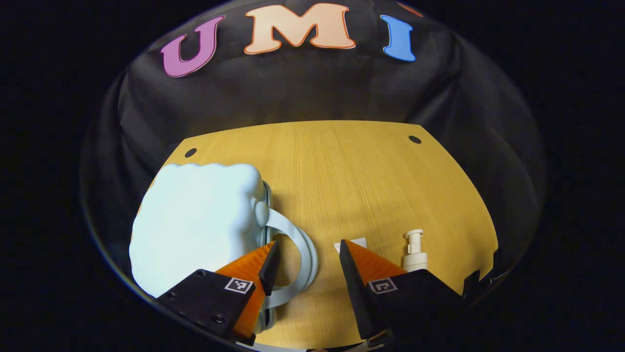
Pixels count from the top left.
Determine whether the spot at pixel 361,138 is located at a distance greater than 77 cm from the camera. Answer yes or no.
Answer: No
Distance from camera to the spot at pixel 357,134 minus distance to the spot at pixel 375,246: what is it in cm? Number only.
Answer: 25.7
Range to the spot at pixel 443,164 in cm? Number only.
Answer: 36.1
what depth is the spot at pixel 378,207 at
Answer in cm. Number only.
Answer: 27.7
What's the length of the vector from the spot at pixel 357,134 to the spot at pixel 375,246 in cm? Number only.
Answer: 39.3
Out of the spot at pixel 224,176 and the spot at pixel 400,105, which one is the farther away?
Answer: spot at pixel 400,105
